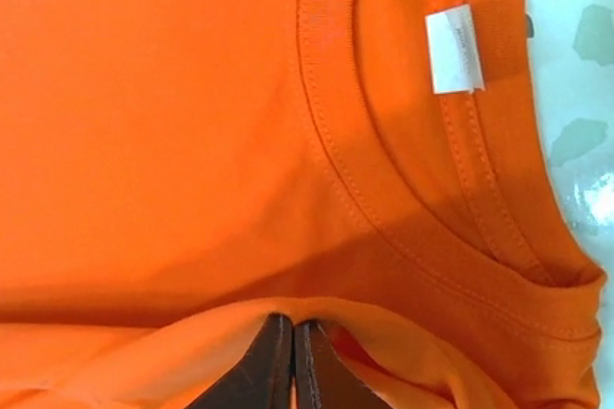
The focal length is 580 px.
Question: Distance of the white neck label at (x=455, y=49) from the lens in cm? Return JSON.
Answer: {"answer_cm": 18.9}

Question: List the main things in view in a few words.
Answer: Orange shirt, white label, dark gripper, pale spotted surface

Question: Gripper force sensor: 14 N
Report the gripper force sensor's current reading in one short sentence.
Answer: The gripper force sensor reads 14 N.

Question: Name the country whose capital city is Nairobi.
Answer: Kenya

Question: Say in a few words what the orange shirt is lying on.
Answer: A pale, glossy surface

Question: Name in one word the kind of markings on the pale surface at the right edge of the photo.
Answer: Spots

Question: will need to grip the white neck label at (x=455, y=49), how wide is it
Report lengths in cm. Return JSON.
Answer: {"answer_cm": 1.5}

